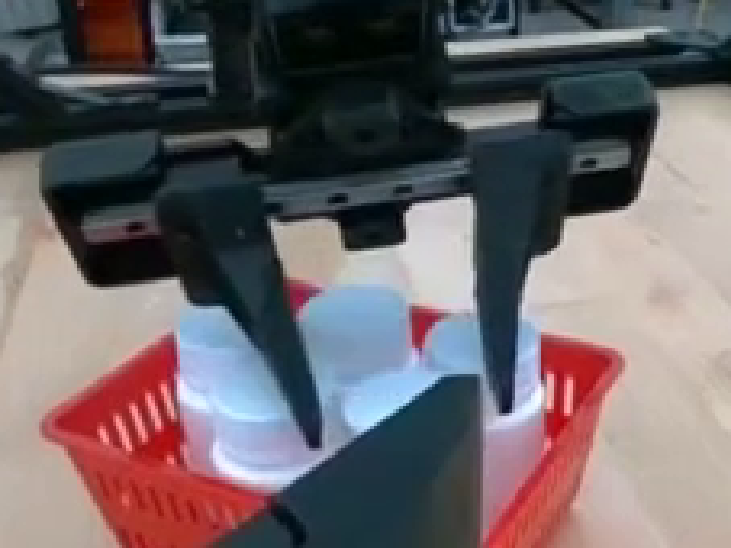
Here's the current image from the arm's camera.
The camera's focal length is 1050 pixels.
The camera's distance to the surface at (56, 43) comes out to 2708 millimetres.
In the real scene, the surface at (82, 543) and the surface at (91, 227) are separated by 114 millimetres, point to point.
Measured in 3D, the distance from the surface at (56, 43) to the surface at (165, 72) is 2044 millimetres.
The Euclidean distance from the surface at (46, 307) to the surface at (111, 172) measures 235 millimetres.
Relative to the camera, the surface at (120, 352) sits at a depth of 479 millimetres.
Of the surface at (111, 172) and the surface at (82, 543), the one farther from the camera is the surface at (82, 543).
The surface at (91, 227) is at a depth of 322 millimetres.
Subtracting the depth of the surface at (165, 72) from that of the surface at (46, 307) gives -279 millimetres.
